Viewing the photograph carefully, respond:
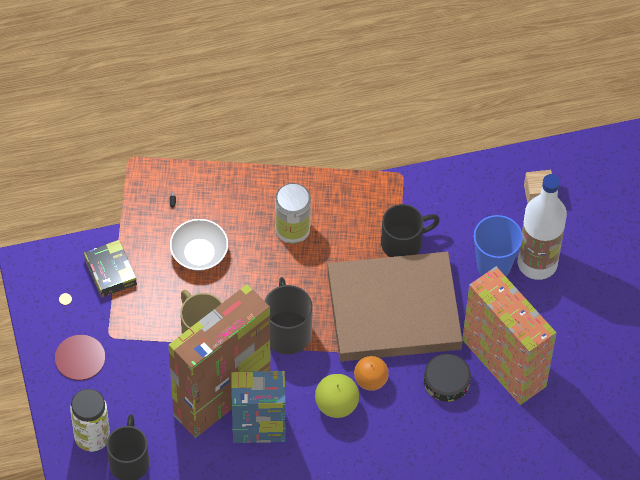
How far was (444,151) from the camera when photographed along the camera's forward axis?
20.145 feet

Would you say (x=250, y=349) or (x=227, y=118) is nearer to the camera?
(x=250, y=349)

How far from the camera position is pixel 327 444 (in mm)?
5107

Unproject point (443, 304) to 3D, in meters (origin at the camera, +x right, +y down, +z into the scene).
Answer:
(0.229, 0.120, 5.211)

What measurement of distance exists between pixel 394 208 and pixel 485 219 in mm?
177

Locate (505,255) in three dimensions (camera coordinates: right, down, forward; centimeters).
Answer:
(34.9, 2.9, 529.6)

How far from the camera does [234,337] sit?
4.903 m

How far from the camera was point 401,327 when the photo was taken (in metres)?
5.186

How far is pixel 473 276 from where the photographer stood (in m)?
5.280

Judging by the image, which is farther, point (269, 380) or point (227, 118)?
point (227, 118)

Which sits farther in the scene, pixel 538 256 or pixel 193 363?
pixel 538 256

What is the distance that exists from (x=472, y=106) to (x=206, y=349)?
150.4 centimetres

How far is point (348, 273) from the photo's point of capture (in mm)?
5240

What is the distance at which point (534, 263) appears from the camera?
5228 mm

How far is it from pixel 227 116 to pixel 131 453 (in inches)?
50.33

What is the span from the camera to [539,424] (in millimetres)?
5133

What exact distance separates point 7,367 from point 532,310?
1.356 metres

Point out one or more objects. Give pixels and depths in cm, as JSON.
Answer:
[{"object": "mug", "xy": [289, 318], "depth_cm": 522.6}, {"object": "box", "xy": [394, 306], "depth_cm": 520.8}]
